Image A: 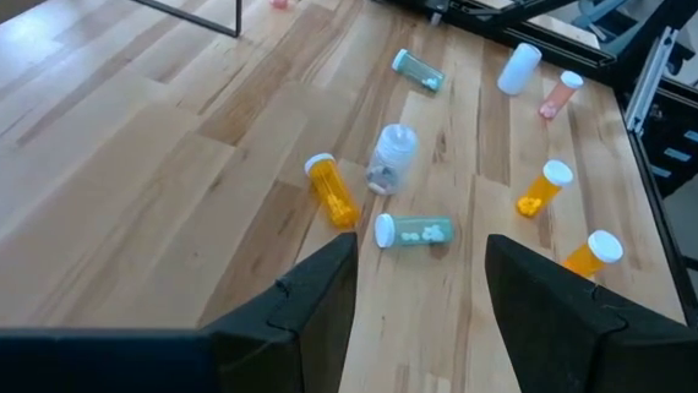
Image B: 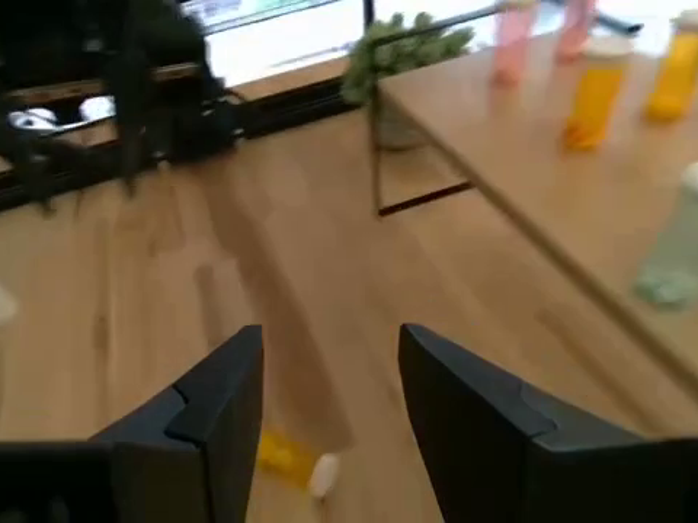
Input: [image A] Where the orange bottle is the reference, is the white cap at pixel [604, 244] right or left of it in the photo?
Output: Right
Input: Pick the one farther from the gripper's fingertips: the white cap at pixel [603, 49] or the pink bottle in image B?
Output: The pink bottle
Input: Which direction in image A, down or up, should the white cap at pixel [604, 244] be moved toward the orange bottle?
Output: Up
